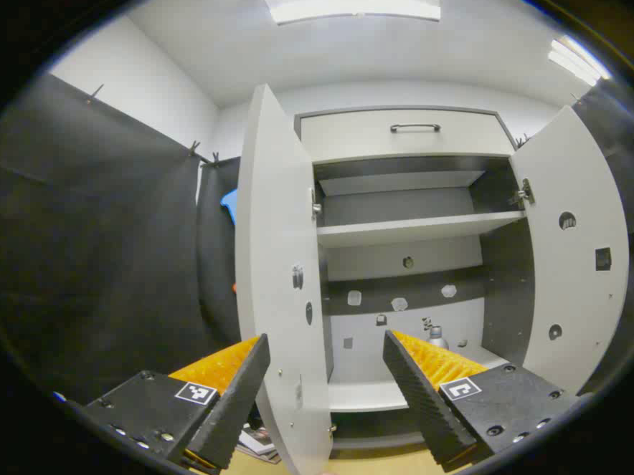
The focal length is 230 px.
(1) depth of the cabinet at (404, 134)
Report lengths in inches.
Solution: Roughly 17.1 inches.
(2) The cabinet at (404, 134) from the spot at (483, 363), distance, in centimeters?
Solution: Around 73.1 centimeters.
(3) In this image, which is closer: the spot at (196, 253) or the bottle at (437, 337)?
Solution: It's the bottle at (437, 337).
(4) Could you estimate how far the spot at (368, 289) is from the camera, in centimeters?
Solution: Its depth is about 63.7 centimeters.
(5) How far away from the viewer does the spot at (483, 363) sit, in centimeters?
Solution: It's roughly 43.0 centimeters from the lens.
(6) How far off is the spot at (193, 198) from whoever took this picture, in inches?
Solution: Approximately 37.0 inches.
